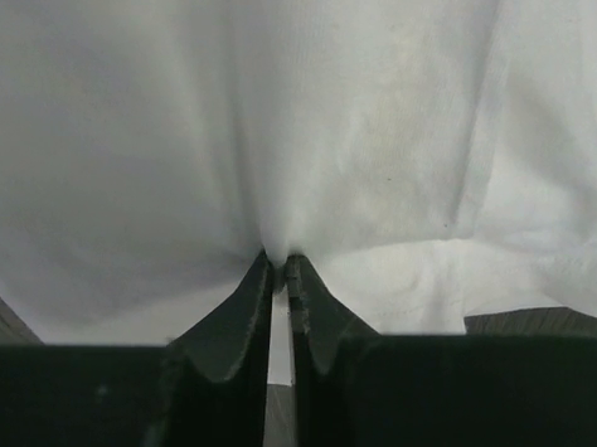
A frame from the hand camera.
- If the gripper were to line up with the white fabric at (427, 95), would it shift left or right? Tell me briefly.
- Right, judging by the image.
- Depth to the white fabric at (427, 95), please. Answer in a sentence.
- I'd estimate 11.6 cm.
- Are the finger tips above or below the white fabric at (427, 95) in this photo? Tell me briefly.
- The finger tips appear below the white fabric at (427, 95) in the photo.
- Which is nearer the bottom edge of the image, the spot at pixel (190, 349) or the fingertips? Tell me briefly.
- The spot at pixel (190, 349) is nearer the bottom of the image than the fingertips.
